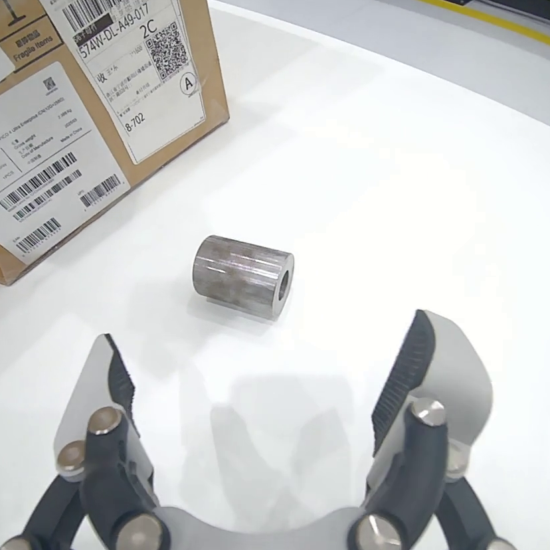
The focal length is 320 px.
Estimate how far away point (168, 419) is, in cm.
18.1
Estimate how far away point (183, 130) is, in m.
0.254
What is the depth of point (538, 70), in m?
1.241
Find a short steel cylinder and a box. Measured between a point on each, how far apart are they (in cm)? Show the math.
Short steel cylinder: pixel (245, 277), depth ≈ 17.2 cm
Box: pixel (24, 109), depth ≈ 17.4 cm
Difference in the image plane ≈ 16.2 cm
Depth difference = 17.4 − 17.2 = 0.2 cm
Distance = √(difference in the image plane² + depth difference²) = √(16.2² + 0.2²) = 16.2 cm
